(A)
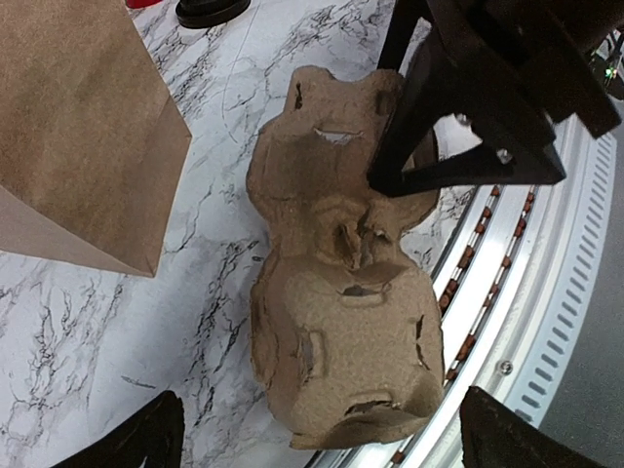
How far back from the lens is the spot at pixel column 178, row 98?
0.265m
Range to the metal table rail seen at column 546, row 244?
0.210m
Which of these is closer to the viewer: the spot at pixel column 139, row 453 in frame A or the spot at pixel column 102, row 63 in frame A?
the spot at pixel column 139, row 453 in frame A
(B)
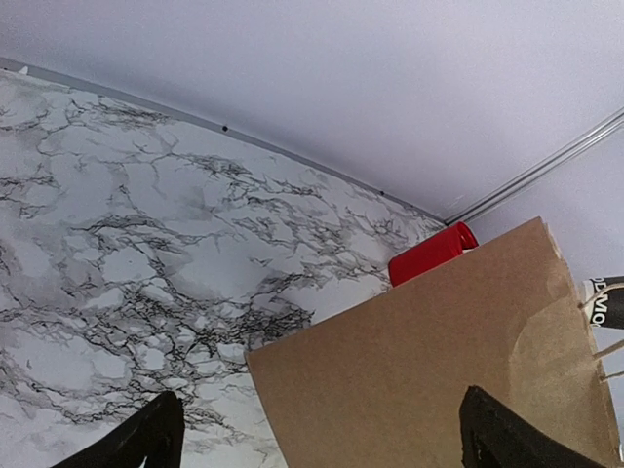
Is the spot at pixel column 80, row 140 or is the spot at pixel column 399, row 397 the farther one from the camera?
the spot at pixel column 80, row 140
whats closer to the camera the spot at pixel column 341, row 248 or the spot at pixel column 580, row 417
the spot at pixel column 580, row 417
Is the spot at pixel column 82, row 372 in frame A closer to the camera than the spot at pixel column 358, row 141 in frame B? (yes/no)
yes
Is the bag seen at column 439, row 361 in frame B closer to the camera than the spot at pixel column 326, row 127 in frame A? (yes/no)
no
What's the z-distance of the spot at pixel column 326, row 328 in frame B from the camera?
0.269m
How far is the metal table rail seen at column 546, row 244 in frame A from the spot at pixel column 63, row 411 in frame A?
0.397m
